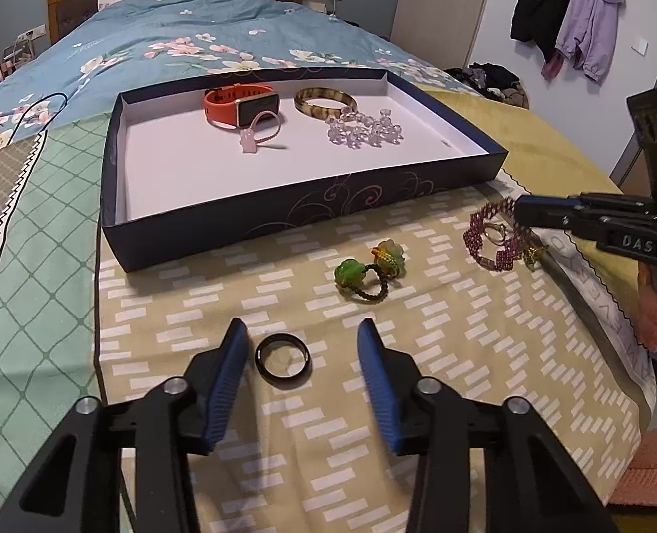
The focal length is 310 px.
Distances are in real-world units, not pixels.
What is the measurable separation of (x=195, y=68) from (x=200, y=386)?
1.823 feet

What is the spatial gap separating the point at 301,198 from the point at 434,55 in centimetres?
238.5

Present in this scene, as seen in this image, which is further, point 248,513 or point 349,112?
point 349,112

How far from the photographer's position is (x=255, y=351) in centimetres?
12.4

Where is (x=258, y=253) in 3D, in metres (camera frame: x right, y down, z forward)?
(-0.036, -0.006, 0.157)

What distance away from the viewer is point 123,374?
0.103 meters

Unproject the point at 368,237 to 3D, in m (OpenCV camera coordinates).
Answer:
(0.023, -0.016, 0.178)

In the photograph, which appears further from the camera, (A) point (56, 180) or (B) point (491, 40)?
(B) point (491, 40)

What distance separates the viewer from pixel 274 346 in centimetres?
12.7

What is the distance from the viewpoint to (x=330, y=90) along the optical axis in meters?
0.289

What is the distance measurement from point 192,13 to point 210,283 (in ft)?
5.550

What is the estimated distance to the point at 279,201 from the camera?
0.487 ft

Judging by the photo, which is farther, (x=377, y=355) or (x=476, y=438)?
(x=377, y=355)

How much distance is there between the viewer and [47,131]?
7.58 inches

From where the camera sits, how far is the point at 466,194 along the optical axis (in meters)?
0.226

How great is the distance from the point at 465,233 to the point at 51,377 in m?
0.249

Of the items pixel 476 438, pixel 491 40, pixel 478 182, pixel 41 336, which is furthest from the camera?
pixel 491 40

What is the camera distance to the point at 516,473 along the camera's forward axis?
4.8 cm

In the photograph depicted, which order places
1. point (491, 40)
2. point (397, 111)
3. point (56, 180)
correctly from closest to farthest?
point (56, 180)
point (397, 111)
point (491, 40)

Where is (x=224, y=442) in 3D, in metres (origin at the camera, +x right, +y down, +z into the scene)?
(-0.037, 0.067, 0.099)

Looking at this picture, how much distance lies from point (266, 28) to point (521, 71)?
1.426 m

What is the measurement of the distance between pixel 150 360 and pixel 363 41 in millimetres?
1225

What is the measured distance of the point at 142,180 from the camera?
17.5 cm
